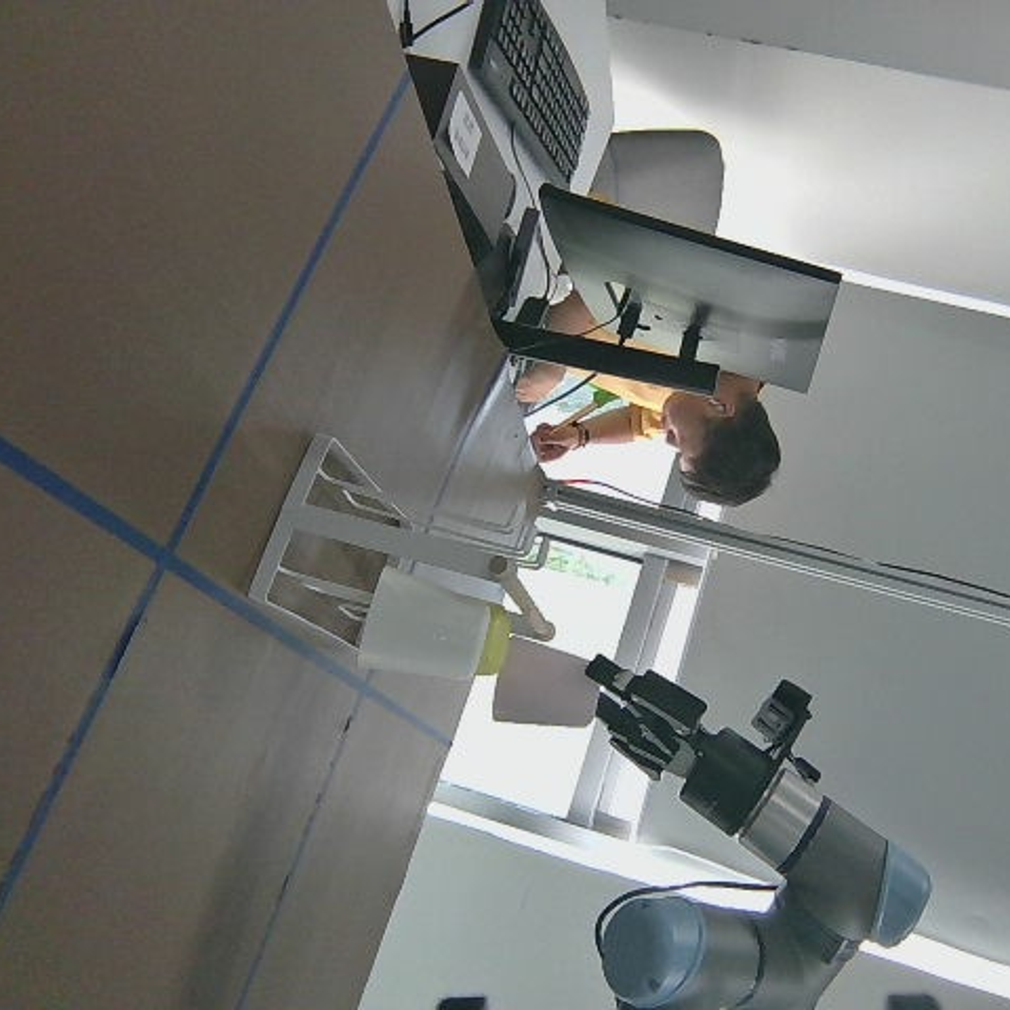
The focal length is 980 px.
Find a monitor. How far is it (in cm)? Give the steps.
Location: (748, 310)
Endpoints: (561, 255), (823, 334)
Apparent span = sqrt((823 - 561)**2 + (334 - 255)**2) = 274 px
True span ~ 31.1 cm
Depth = focal length * true span / apparent span = 980 * 31.1 / 274 = 111.2 cm
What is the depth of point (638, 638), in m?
2.774
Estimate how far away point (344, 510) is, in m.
0.804
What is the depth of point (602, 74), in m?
1.580
